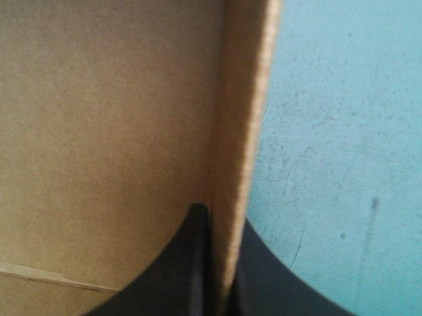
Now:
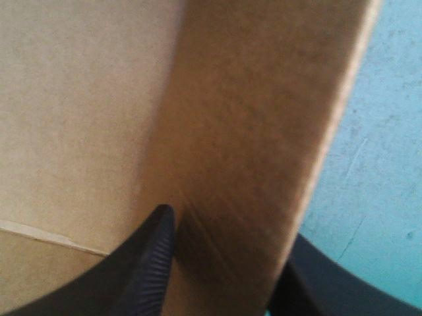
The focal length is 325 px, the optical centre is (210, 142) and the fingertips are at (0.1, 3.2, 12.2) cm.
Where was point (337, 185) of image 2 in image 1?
[280, 202]
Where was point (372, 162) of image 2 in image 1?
[302, 182]
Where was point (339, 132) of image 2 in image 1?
[273, 163]
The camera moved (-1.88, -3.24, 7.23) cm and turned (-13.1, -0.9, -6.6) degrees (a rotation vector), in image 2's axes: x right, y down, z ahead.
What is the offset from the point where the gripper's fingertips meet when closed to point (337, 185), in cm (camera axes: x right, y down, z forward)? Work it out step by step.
Same point in image 1: (280, 202)
Lens distortion: small
Without the rotation = (280, 202) rotated by (13.1, 0.9, 6.6) degrees = (281, 135)
Shift in x = 281 − 337 = -56 px
Pixels from centre = 281 − 210 = 71 px
Depth = (focal length × move right − pixels from centre × move ahead) ÷ shift = (325 × (-1.88) − 71 × 7.23) ÷ (-56) = (-611 − 513.33) ÷ (-56) = -1124.33 ÷ (-56) = 20.1 cm
Right of the camera = (x − centre x) × depth ÷ focal length = (337 − 210) × 20.1 ÷ 325 = 7.9 cm
Down from the camera = (y − centre y) × depth ÷ focal length = (185 − 142) × 20.1 ÷ 325 = 2.7 cm
From the fingertips = (right, down, depth) − fingertips = (7.9, 2.7, 20.1) − (0.1, 3.2, 12.2) = (7.8, -0.5, 7.9) cm
Between the fingers? no
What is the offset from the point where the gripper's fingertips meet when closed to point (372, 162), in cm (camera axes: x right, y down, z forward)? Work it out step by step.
Same point in image 1: (302, 182)
Lens distortion: small
Without the rotation = (302, 182) rotated by (13.1, 0.9, 6.6) degrees = (306, 118)
Shift in x = 306 − 372 = -66 px
Pixels from centre = 306 − 210 = 96 px
Depth = (focal length × move right − pixels from centre × move ahead) ÷ shift = (325 × (-1.88) − 96 × 7.23) ÷ (-66) = (-611 − 694.08) ÷ (-66) = -1305.08 ÷ (-66) = 19.8 cm
Right of the camera = (x − centre x) × depth ÷ focal length = (372 − 210) × 19.8 ÷ 325 = 9.9 cm
Down from the camera = (y − centre y) × depth ÷ focal length = (162 − 142) × 19.8 ÷ 325 = 1.2 cm
From the fingertips = (right, down, depth) − fingertips = (9.9, 1.2, 19.8) − (0.1, 3.2, 12.2) = (9.8, -2.0, 7.6) cm
Between the fingers? no
